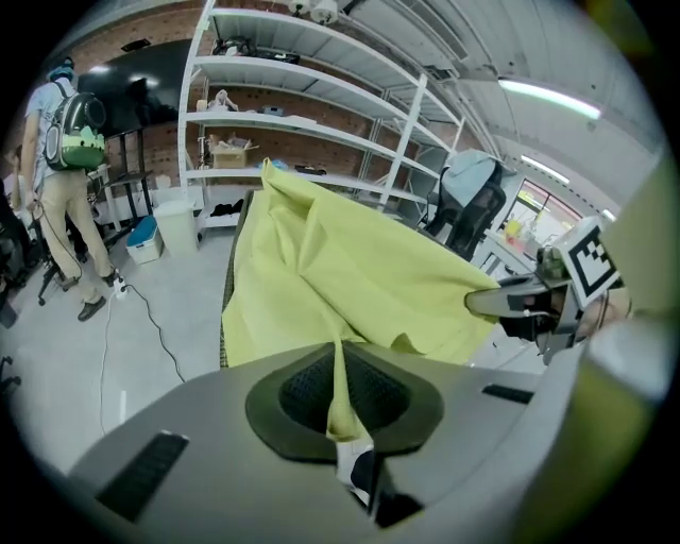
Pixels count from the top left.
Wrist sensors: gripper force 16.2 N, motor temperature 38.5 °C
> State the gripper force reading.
16.2 N
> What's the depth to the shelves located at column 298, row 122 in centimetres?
It's roughly 94 cm from the lens.
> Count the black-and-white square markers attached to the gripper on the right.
One
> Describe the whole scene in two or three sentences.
A gripper's jaws hold a yellow-green cloth in an indoor workspace, while another gripper with a black-and-white square marker holds the cloth on the right. Behind it are white shelves with assorted items against a brick wall, and a chair with a light-coloured cloth over it. On the left, a person wearing a backpack stands near a large dark screen.
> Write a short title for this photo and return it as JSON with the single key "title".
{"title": "Two Grippers Handling a Yellow-Green Cloth"}
